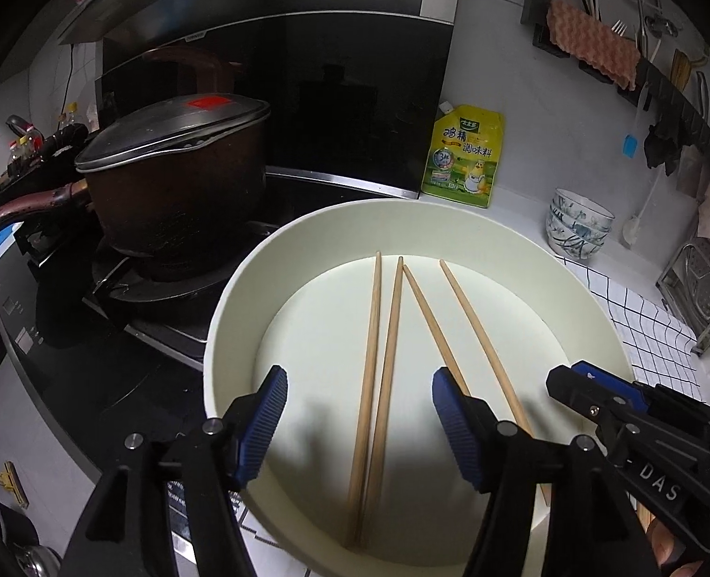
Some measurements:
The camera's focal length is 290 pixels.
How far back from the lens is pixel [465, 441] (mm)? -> around 76 mm
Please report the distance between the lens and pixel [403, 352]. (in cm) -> around 19.9 cm
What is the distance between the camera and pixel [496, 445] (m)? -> around 0.067 m
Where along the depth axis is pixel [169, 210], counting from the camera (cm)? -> around 17.2 cm
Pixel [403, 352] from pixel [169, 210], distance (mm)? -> around 202 mm
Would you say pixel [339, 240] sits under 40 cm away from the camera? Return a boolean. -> true
